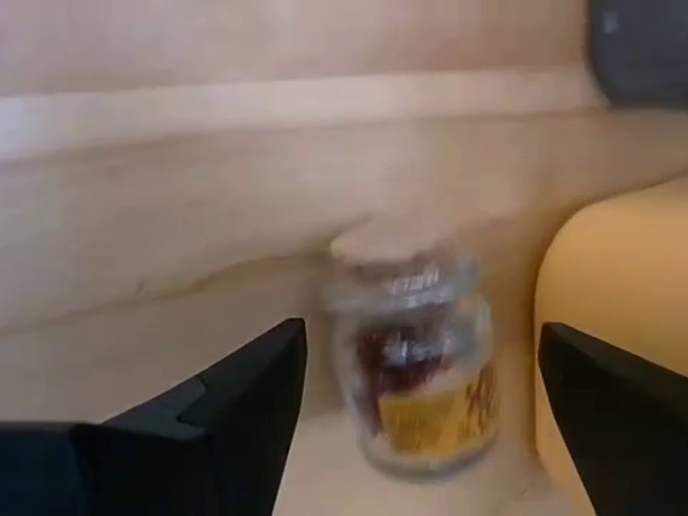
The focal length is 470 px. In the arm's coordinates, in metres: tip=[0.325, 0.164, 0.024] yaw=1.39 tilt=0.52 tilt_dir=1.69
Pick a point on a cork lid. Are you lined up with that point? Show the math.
Cork lid: at (386, 241)
Where the gripper would land: (412, 344)
Error right in the picture ≈ -0.002 m
Error up in the picture ≈ 0.023 m
Picture right, in the arm's axes = (cos(yaw), sin(yaw)) = (cos(1.39), sin(1.39)) = (0.180, 0.984)
Picture up, in the arm's axes = (-sin(yaw), cos(yaw)) = (-0.984, 0.180)
Move = error right × picture right + error up × picture up = -0.002 × (0.180, 0.984) + 0.023 × (-0.984, 0.180) = (-0.023, 0.002) m
New position = tip + move = (0.325, 0.164) + (-0.023, 0.002) = (0.302, 0.166) m
Length of the move = √((-0.023)² + 0.002²) = 0.023 m
Lined up (within 0.02 m)? 0.023 ≥ 0.02, so no
